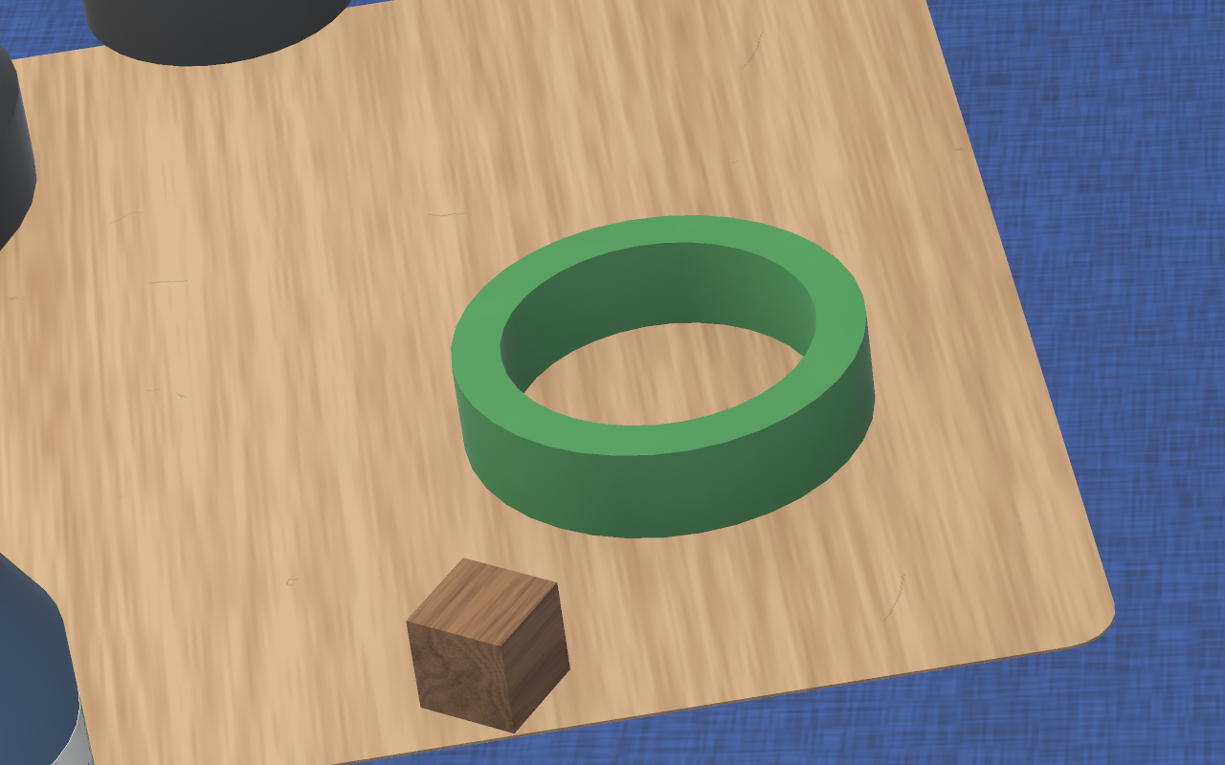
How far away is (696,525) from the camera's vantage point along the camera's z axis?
130.1 cm

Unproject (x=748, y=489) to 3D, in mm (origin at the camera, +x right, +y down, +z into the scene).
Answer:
(32, 25, 1300)

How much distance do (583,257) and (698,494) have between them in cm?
8.9

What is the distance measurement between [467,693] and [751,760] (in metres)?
0.067

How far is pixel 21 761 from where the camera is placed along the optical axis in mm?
1083

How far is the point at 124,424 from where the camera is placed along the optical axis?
136.6 centimetres

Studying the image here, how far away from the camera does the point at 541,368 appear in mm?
1362

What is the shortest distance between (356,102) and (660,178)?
3.75 inches

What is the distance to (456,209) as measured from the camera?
1427 millimetres

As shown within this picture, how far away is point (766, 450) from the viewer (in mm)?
1296

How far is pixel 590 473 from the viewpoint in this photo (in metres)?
1.296

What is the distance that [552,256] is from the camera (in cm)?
136.1

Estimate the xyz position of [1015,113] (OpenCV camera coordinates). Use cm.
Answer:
(10.4, -6.9, 143.6)

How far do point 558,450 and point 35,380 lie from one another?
0.523 feet

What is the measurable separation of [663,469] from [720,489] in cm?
1.5

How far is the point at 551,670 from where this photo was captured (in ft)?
4.128

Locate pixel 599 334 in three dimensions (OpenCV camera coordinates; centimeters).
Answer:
(-0.3, -1.2, 137.1)

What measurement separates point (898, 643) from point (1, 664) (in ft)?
0.849
